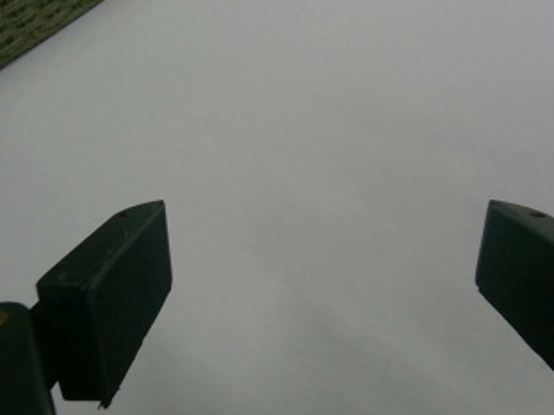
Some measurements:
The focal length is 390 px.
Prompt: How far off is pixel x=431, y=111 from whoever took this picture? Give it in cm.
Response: 23.0 centimeters

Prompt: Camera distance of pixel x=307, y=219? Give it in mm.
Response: 211 millimeters

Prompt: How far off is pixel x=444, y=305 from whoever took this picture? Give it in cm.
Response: 17.4 centimeters

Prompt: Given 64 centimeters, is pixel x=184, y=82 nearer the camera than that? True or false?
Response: True

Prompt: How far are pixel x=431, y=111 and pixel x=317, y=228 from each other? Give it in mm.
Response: 102 millimeters

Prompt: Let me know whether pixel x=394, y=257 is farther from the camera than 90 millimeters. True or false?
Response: True

